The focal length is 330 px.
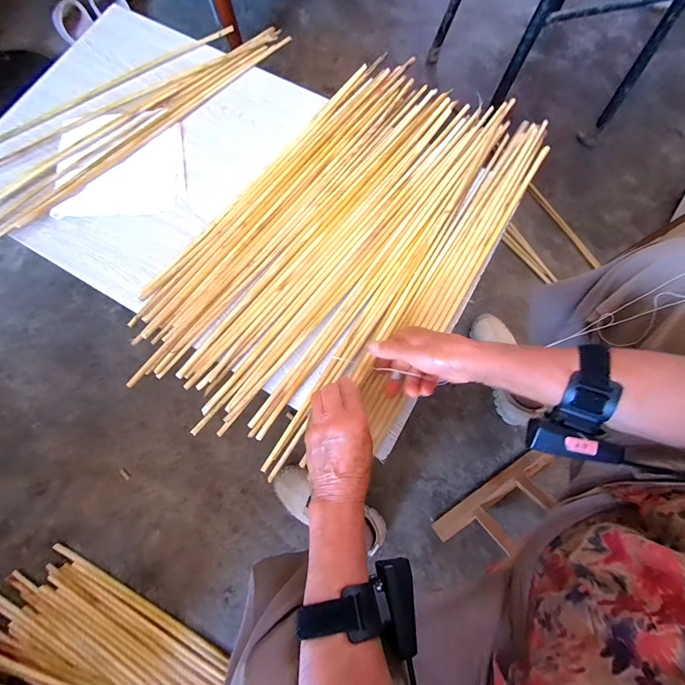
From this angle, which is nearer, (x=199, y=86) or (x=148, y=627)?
(x=199, y=86)

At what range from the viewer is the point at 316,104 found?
528mm

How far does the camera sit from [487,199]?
467mm

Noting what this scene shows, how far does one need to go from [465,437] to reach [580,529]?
38.5cm

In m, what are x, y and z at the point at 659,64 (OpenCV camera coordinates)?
(0.810, -0.712, 0.855)

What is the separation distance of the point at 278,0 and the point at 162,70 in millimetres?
686

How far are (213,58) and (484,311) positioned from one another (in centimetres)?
70.1

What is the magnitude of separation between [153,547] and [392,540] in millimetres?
459

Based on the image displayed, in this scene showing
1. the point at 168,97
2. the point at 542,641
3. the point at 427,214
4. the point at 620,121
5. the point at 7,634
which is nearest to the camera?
the point at 542,641

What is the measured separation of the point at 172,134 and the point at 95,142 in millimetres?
113

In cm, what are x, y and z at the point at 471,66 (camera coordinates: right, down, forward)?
(34.5, -73.7, 89.3)

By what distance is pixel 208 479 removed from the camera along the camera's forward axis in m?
0.696

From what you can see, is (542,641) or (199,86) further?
(199,86)

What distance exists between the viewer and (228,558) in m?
0.656

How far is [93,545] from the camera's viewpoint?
676mm

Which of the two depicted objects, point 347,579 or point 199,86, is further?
point 199,86

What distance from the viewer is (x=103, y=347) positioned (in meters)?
0.752

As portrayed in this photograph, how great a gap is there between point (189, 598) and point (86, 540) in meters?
0.244

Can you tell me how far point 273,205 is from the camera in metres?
0.489

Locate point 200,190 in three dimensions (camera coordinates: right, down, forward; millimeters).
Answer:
(-214, -229, 506)

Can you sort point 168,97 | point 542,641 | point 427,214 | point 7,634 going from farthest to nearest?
point 7,634
point 168,97
point 427,214
point 542,641

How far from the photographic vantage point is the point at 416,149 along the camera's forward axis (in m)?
0.500

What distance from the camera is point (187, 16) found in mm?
927
